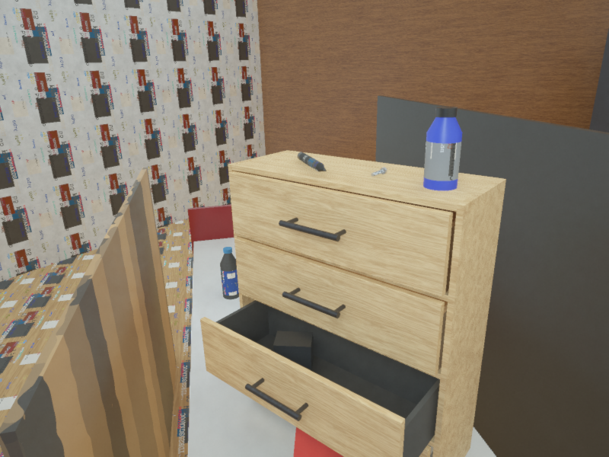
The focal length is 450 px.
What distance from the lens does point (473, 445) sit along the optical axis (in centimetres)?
92.1

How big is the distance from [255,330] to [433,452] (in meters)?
0.443

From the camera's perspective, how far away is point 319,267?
0.787 meters

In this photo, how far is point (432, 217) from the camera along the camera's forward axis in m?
0.619

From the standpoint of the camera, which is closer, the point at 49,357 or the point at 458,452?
the point at 49,357

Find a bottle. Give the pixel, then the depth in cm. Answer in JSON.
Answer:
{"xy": [229, 274], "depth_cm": 148.8}

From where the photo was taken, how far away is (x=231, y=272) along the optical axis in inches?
58.58

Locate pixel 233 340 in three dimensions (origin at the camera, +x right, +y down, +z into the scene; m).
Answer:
(-0.132, 0.209, 0.837)

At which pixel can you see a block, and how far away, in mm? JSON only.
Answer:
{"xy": [295, 347], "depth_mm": 894}

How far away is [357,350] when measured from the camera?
88.6 cm

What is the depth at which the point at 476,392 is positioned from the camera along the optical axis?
85.9cm

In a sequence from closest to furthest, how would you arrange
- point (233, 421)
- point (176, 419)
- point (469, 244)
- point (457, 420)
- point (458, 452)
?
point (469, 244) < point (457, 420) < point (458, 452) < point (233, 421) < point (176, 419)

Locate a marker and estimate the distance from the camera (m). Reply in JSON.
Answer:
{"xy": [311, 161], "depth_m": 0.823}

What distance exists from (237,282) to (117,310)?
1.547 ft

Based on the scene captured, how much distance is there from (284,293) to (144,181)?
115.9 centimetres

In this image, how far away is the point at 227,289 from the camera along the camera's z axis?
4.944 ft

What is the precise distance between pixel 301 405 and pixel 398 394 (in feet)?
0.671

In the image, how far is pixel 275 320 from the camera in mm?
1025

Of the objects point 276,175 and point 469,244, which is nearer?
point 469,244

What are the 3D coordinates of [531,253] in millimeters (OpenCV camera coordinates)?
(568, 62, 1125)
